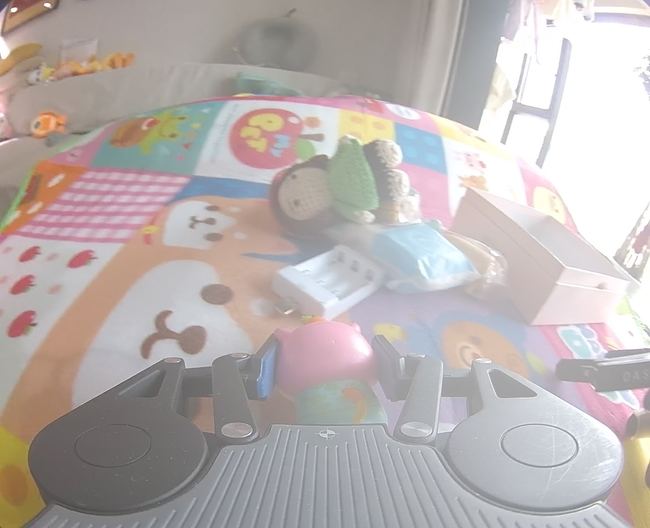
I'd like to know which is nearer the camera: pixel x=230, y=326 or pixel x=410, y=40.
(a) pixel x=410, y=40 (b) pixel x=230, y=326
b

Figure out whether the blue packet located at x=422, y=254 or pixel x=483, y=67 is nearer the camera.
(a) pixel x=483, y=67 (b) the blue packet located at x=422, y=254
b

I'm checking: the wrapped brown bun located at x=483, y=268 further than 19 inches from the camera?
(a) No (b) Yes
a

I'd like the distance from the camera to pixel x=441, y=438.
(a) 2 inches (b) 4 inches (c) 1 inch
a

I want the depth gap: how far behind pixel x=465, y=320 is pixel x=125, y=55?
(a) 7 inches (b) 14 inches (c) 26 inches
c

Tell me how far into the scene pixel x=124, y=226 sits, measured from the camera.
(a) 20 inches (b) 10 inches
b

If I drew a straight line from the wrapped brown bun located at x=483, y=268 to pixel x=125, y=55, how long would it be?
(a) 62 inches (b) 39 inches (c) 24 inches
a

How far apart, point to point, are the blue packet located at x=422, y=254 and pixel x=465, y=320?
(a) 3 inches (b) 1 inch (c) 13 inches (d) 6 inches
a

